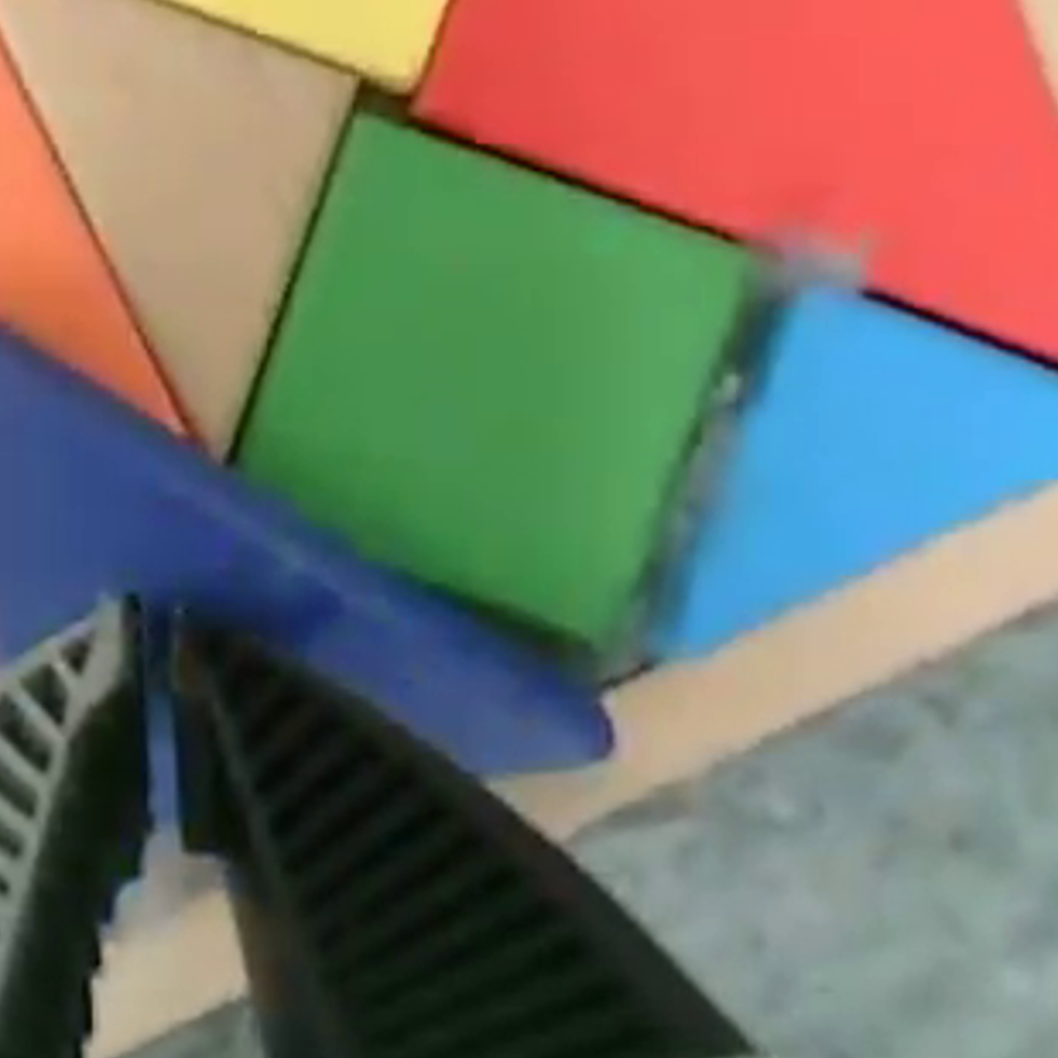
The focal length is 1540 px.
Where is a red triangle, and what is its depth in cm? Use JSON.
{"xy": [758, 25], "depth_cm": 12.5}
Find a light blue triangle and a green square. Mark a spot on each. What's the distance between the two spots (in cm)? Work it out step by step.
Light blue triangle: pixel (912, 439), depth ≈ 12.8 cm
Green square: pixel (484, 371), depth ≈ 12.6 cm
Difference in the image plane ≈ 3.6 cm
Depth difference = 12.8 − 12.6 = 0.2 cm
Distance = √(difference in the image plane² + depth difference²) = √(3.6² + 0.2²) = 3.6 cm
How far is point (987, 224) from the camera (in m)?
0.128
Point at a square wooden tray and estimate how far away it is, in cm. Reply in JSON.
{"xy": [998, 552], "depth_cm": 13.1}
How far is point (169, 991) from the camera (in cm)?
13.3
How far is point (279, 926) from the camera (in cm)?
9.5
